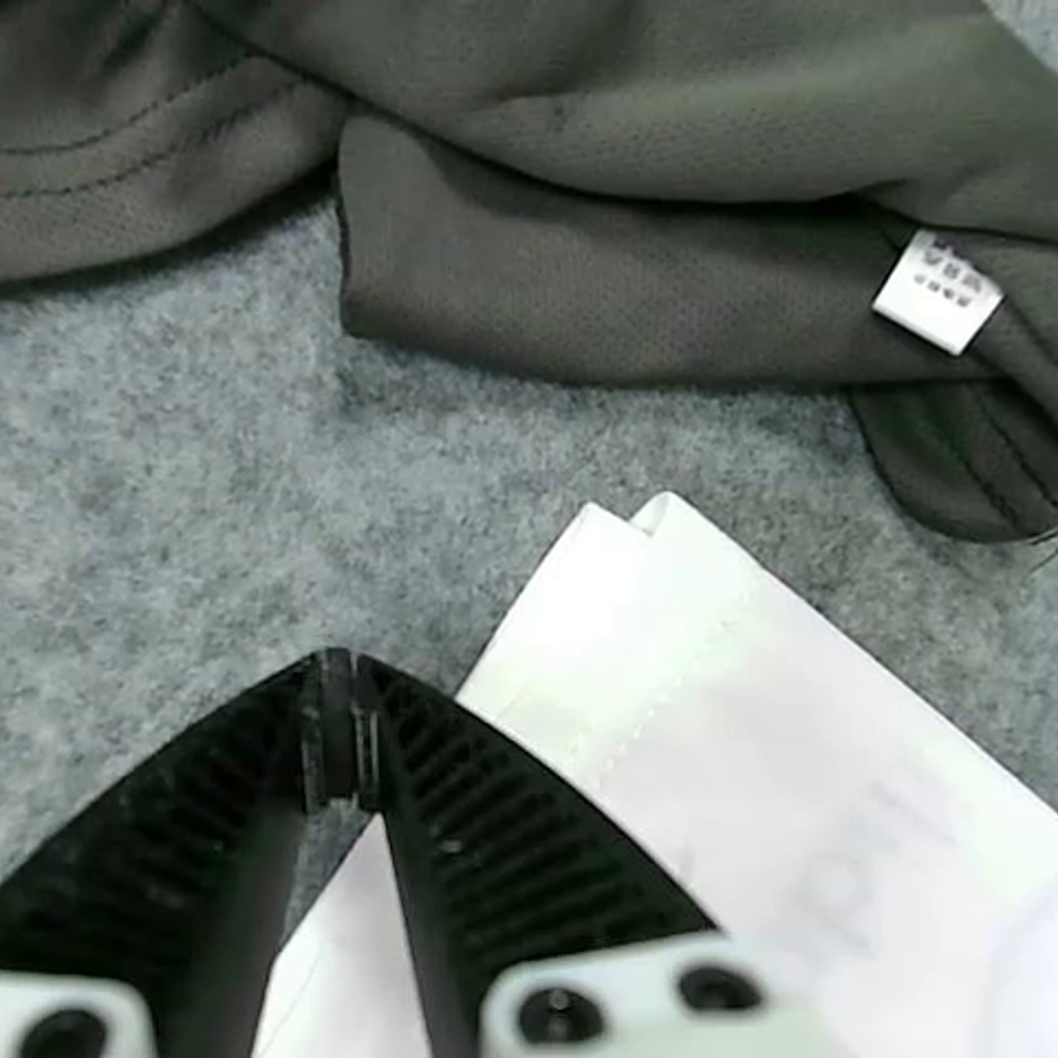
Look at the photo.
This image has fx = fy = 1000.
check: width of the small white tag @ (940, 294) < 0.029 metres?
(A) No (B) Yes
B
